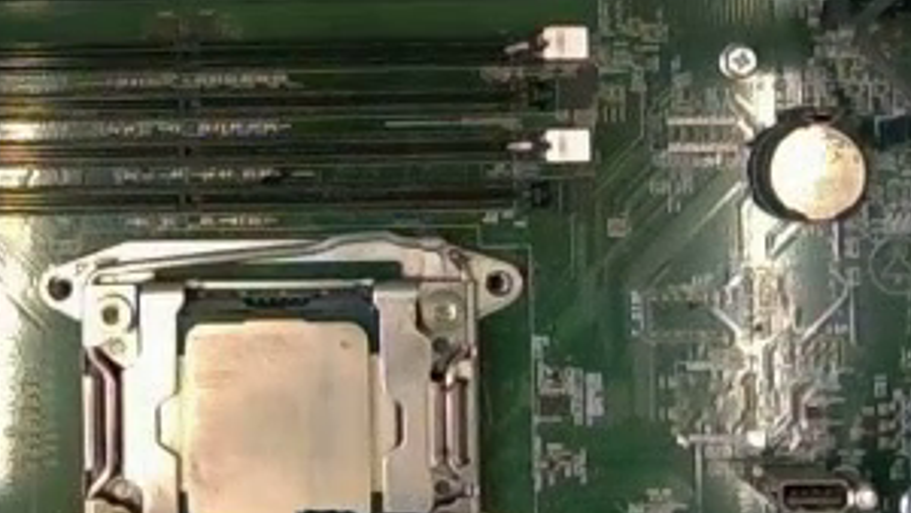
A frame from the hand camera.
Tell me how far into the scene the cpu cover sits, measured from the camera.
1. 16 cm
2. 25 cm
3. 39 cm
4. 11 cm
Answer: 2
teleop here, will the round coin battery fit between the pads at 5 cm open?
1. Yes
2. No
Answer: 1
